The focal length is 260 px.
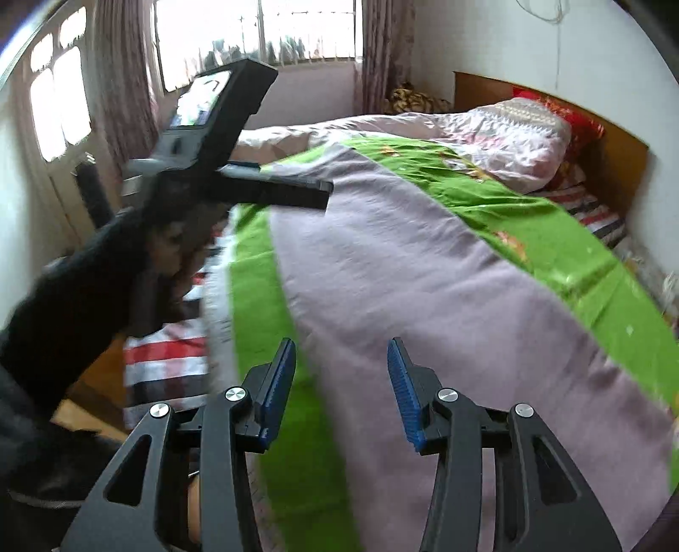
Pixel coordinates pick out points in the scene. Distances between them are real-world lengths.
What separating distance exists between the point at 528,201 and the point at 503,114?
103.1 centimetres

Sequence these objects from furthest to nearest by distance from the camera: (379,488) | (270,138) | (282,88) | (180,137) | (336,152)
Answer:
(282,88)
(270,138)
(336,152)
(180,137)
(379,488)

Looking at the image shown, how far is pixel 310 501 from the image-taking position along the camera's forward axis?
0.372 ft

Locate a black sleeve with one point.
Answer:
(63, 305)

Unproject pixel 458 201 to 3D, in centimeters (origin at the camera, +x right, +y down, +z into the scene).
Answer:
(17.5, -11.5, 34.2)

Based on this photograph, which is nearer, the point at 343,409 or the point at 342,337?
the point at 343,409

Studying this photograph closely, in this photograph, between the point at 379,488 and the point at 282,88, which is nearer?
the point at 379,488

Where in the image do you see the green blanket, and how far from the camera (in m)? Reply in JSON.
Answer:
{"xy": [530, 237], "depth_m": 0.288}

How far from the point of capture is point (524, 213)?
0.332m

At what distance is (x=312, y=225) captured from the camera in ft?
0.969

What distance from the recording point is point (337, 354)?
181 millimetres

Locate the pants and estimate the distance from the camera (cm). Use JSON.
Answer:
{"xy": [403, 276], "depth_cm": 22.7}

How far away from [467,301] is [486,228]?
15.4cm

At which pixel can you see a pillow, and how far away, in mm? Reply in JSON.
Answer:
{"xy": [509, 136], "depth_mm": 859}

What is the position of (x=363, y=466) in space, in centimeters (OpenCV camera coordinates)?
(1.5, 10.9, 12.6)

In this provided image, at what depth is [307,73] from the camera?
1494mm

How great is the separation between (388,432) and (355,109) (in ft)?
7.175

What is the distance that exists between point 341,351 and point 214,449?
134 mm

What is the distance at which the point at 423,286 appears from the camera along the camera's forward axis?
0.704ft

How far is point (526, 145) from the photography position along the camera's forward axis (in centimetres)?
77.5

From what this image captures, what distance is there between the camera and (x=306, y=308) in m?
0.214
